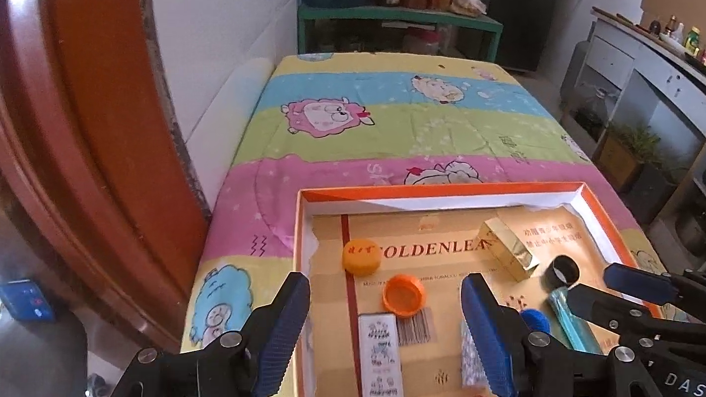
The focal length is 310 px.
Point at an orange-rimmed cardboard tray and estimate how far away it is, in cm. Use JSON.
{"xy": [445, 190], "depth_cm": 26.8}
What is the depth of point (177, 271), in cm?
19.8
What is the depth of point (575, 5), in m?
1.655
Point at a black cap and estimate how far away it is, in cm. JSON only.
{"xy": [561, 271], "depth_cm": 22.8}
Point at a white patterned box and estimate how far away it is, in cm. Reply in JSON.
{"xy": [383, 369], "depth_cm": 16.7}
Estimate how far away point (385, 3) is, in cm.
101.4
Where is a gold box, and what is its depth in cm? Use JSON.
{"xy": [509, 248], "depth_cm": 23.6}
